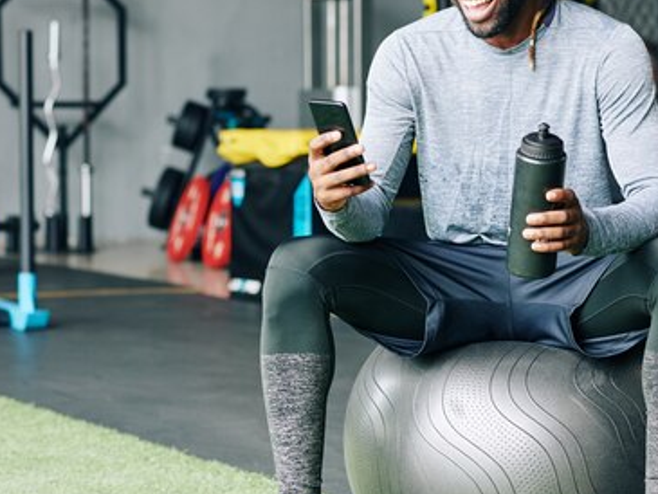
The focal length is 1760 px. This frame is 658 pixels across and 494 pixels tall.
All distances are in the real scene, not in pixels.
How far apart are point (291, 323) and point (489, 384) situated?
29 cm

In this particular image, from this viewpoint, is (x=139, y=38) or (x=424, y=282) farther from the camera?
(x=139, y=38)

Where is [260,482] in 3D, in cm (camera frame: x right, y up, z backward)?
(-13, -43, -326)

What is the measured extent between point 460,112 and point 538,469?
1.79 ft

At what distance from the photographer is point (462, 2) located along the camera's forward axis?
99.9 inches

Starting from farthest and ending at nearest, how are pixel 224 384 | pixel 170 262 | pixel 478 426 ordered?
pixel 170 262 → pixel 224 384 → pixel 478 426

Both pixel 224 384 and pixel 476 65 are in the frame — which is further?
pixel 224 384

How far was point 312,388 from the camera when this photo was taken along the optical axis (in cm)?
251

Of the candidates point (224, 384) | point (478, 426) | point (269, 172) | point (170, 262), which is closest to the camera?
point (478, 426)

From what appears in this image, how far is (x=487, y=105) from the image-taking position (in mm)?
2584

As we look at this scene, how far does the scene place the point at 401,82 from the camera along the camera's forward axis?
2.61m

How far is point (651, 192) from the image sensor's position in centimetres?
241

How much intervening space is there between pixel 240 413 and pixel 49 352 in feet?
4.10

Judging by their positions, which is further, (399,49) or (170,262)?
(170,262)

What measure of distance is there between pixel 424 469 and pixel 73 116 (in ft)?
23.6

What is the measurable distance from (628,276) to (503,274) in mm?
212

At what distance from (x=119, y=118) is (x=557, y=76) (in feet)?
23.7

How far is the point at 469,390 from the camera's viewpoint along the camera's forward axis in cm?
248

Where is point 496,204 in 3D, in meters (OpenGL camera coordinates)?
(0.25, 0.06, -2.59)

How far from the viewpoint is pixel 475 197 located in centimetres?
260

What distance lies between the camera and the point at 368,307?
2.53 m

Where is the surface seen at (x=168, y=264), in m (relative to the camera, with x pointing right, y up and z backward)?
(-0.75, -0.08, -8.26)

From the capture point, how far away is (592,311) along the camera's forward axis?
248cm
